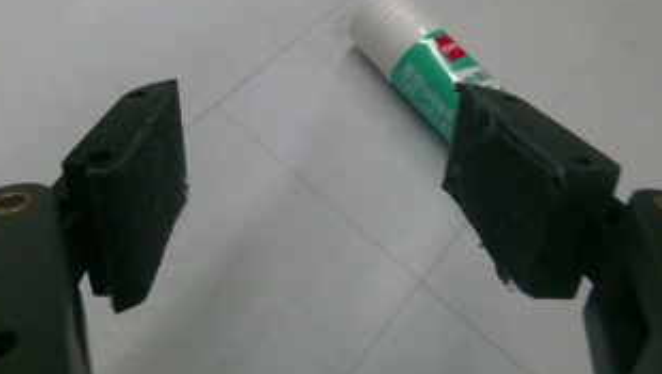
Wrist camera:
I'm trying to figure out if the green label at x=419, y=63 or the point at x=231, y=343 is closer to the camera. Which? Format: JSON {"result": "point at x=231, y=343"}
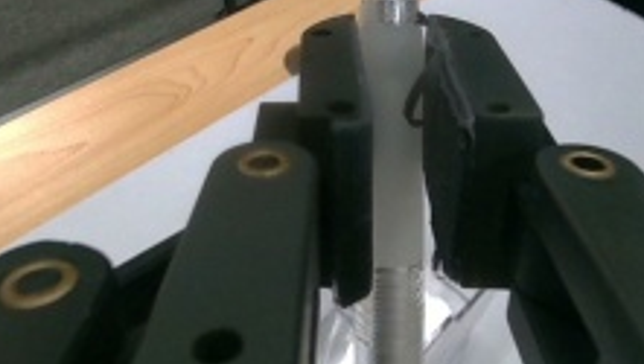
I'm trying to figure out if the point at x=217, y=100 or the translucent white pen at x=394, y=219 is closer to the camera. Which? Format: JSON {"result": "translucent white pen at x=394, y=219"}
